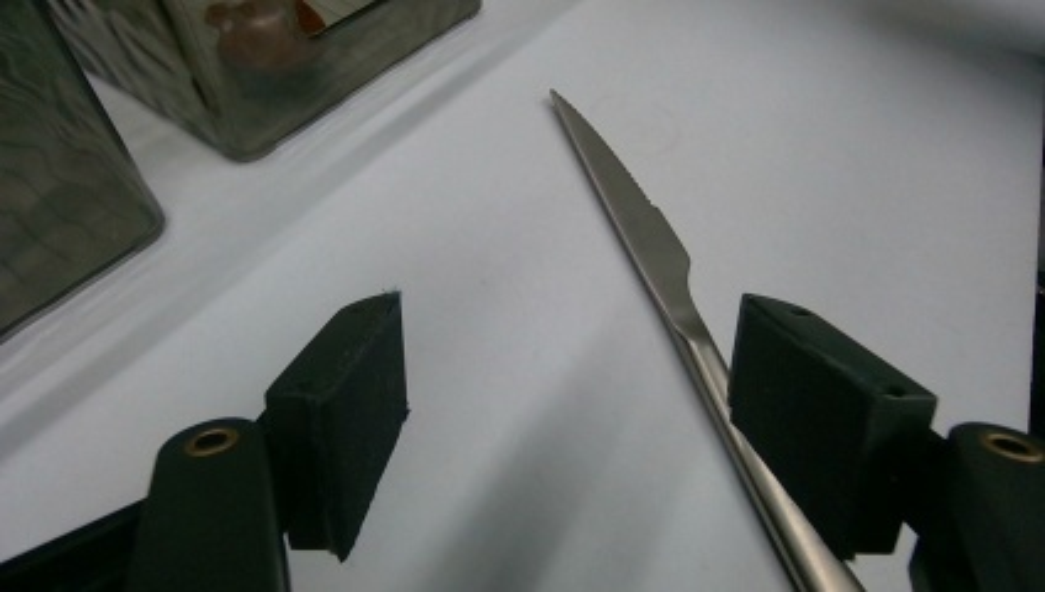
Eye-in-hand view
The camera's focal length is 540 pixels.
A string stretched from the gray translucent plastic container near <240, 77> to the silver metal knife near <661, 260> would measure 150 millimetres.
